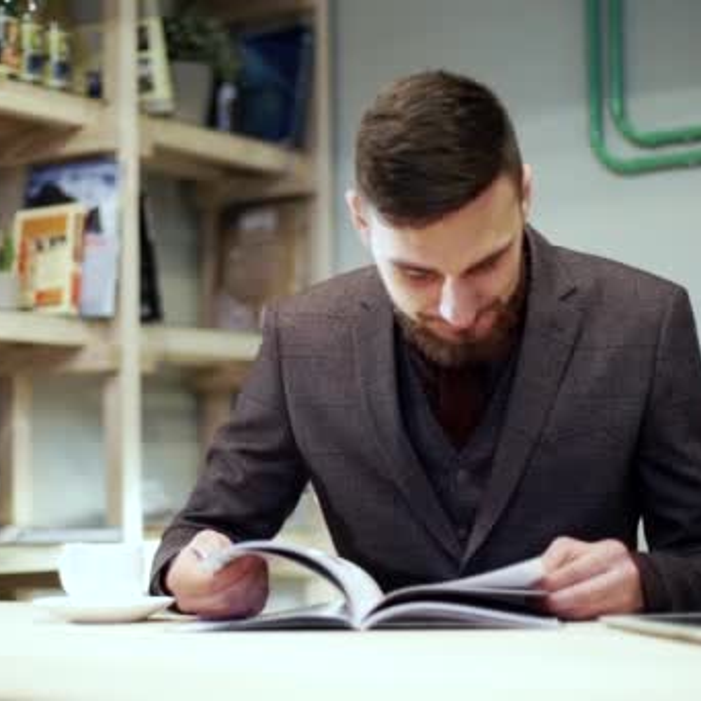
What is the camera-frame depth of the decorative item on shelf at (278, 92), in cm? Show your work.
Edge pixels: (279, 27), (271, 142)
Real size parallel to the image plane ≈ 26.1 cm
Size in the image = √((279 - 271)² + (142 - 27)²) = 115 px
Focal length ≈ 1620 px
Depth = focal length × real size / size in the image = 1620 × 26.1 / 115 = 367.7 cm
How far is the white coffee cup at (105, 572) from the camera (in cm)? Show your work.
Edge pixels: (57, 569), (149, 569)
Real size parallel to the image plane ≈ 9.4 cm
Size in the image = 149 - 57 = 92 px
Depth = focal length × real size / size in the image = 1620 × 9.4 / 92 = 165.5 cm
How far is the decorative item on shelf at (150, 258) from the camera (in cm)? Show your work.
Edge pixels: (146, 194), (152, 323)
Real size parallel to the image plane ≈ 26.3 cm
Size in the image = √((152 - 146)² + (323 - 194)²) = 129 px
Depth = focal length × real size / size in the image = 1620 × 26.3 / 129 = 330.3 cm
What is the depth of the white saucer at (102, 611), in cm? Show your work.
Edge pixels: (35, 605), (170, 605)
Real size parallel to the image plane ≈ 13.0 cm
Size in the image = 170 - 35 = 135 px
Depth = focal length × real size / size in the image = 1620 × 13.0 / 135 = 156.0 cm
